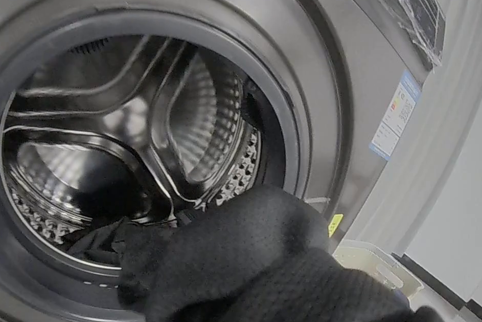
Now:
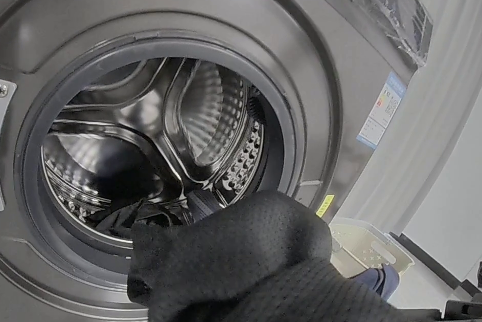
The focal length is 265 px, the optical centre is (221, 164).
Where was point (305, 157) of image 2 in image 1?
[310, 168]
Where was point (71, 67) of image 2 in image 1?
[21, 44]
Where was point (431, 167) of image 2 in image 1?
[433, 184]
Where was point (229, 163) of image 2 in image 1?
[223, 180]
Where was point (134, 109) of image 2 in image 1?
[120, 120]
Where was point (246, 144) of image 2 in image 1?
[241, 159]
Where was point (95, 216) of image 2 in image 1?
[73, 235]
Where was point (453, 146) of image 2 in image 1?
[454, 162]
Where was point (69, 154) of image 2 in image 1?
[50, 168]
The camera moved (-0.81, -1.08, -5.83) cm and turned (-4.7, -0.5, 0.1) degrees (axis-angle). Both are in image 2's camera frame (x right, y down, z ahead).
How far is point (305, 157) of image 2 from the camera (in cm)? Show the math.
Same point in image 1: (310, 168)
Lens distortion: small
Without the rotation = (310, 168) rotated by (4.7, 0.5, -0.1) degrees = (313, 146)
Disparity in y = 146 − 157 = -11 px
Pixels from centre = 146 − 164 = -18 px
Depth = (focal length × move down − pixels from centre × move ahead) / disparity = (265 × (-1.08) − (-18) × (-5.83)) / (-11) = (-286.2 − 104.94) / (-11) = -391.14 / (-11) = 35.6 cm
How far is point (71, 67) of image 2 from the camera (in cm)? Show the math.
Same point in image 1: (21, 44)
Lens distortion: too large to triangulate
Estimated depth ≈ 19.2 cm
